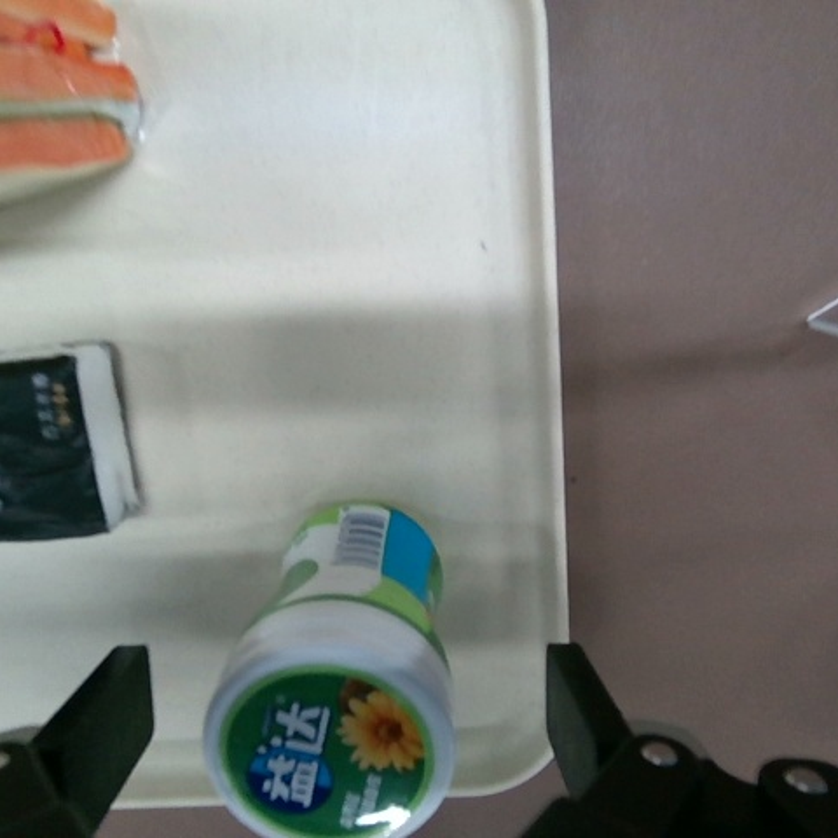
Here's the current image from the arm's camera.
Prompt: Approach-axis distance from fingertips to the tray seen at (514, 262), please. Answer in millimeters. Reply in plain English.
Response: 51 millimetres from the fingertips.

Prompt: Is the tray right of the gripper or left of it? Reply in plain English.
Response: Easy: right.

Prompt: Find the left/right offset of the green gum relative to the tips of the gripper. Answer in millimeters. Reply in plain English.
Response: 2 millimetres to the left.

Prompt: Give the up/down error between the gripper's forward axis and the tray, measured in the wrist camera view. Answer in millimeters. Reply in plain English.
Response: 93 millimetres up relative to the gripper axis.

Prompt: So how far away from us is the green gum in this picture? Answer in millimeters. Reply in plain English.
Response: Approximately 138 millimetres.

